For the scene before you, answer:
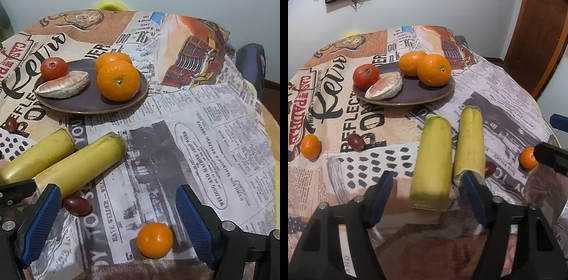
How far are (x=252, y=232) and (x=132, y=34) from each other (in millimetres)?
512

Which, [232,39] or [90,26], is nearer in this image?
[90,26]

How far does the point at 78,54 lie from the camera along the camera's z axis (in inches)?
16.25

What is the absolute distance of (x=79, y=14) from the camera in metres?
0.519

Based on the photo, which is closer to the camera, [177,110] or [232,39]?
[177,110]

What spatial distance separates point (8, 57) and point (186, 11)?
1.191 m

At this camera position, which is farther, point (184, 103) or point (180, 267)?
point (184, 103)

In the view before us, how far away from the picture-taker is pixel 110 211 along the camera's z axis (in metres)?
0.184

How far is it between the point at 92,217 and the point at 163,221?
2.86 inches

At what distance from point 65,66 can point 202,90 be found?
0.806 feet

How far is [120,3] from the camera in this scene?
106.9 cm

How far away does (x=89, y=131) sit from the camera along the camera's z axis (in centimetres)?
24.9

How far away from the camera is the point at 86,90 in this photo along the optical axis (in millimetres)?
306

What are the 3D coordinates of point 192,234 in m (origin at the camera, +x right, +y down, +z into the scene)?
(0.027, 0.046, 0.083)

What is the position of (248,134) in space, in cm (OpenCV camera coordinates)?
(17.5, -0.9, 26.8)

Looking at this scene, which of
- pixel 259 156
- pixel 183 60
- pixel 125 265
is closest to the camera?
pixel 125 265

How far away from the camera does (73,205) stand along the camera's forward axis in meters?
0.172

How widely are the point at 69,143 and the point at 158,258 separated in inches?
6.10

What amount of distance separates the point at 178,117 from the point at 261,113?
17.6 centimetres

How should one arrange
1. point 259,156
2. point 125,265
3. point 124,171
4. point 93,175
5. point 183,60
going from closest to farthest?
point 125,265 < point 93,175 < point 124,171 < point 259,156 < point 183,60

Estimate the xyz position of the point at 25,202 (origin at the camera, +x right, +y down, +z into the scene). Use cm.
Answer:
(-12.2, 6.8, 16.8)

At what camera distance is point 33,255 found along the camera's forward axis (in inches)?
2.33

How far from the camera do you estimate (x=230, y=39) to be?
118.8cm
